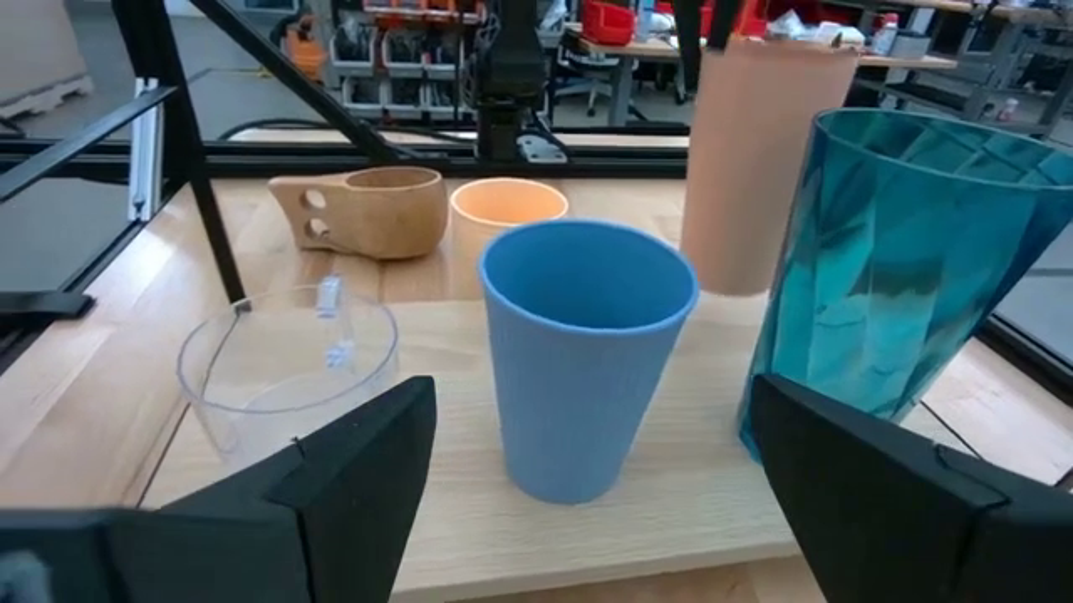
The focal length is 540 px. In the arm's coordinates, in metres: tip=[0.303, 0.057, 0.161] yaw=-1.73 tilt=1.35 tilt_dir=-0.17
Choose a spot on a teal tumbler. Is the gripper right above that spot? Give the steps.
Teal tumbler: pixel (933, 203)
Spot straight below the gripper: below the image
Gap right in the image ≈ 0.113 m
Gap up in the image ≈ 0.078 m
Image right, in the arm's axes = (cos(yaw), sin(yaw)) = (cos(-1.73), sin(-1.73)) = (-0.159, -0.987)
Image up, in the arm's axes = (-sin(yaw), cos(yaw)) = (0.987, -0.159)
Move = gap right × image right + gap up × image up = 0.113 × (-0.159, -0.987) + 0.078 × (0.987, -0.159) = (0.059, -0.124) m
New position = tip + move = (0.303, 0.057) + (0.059, -0.124) = (0.362, -0.067) m
Length of the move = √(0.059² + (-0.124)²) = 0.137 m
Lined up (within 0.02 m)? 0.137 ≥ 0.02, so no
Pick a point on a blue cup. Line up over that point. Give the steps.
Blue cup: pixel (590, 287)
Spot straight below the gripper: below the image
Gap right in the image ≈ 0.015 m
Gap up in the image ≈ 0.130 m
Image right, in the arm's axes = (cos(yaw), sin(yaw)) = (cos(-1.73), sin(-1.73)) = (-0.159, -0.987)
Image up, in the arm's axes = (-sin(yaw), cos(yaw)) = (0.987, -0.159)
Move = gap right × image right + gap up × image up = 0.015 × (-0.159, -0.987) + 0.130 × (0.987, -0.159) = (0.126, -0.035) m
New position = tip + move = (0.303, 0.057) + (0.126, -0.035) = (0.429, 0.022) m
Length of the move = √(0.126² + (-0.035)²) = 0.131 m
Lined up before moving (within 0.02 m)? 0.131 ≥ 0.02, so no
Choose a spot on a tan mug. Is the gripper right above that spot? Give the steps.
Tan mug: pixel (371, 211)
Spot straight below the gripper: below the image
Gap right in the image ≈ -0.149 m
Gap up in the image ≈ 0.342 m
Image right, in the arm's axes = (cos(yaw), sin(yaw)) = (cos(-1.73), sin(-1.73)) = (-0.159, -0.987)
Image up, in the arm's axes = (-sin(yaw), cos(yaw)) = (0.987, -0.159)
Move = gap right × image right + gap up × image up = -0.149 × (-0.159, -0.987) + 0.342 × (0.987, -0.159) = (0.361, 0.093) m
New position = tip + move = (0.303, 0.057) + (0.361, 0.093) = (0.664, 0.150) m
Length of the move = √(0.361² + 0.093²) = 0.373 m
Lined up (within 0.02 m)? 0.373 ≥ 0.02, so no
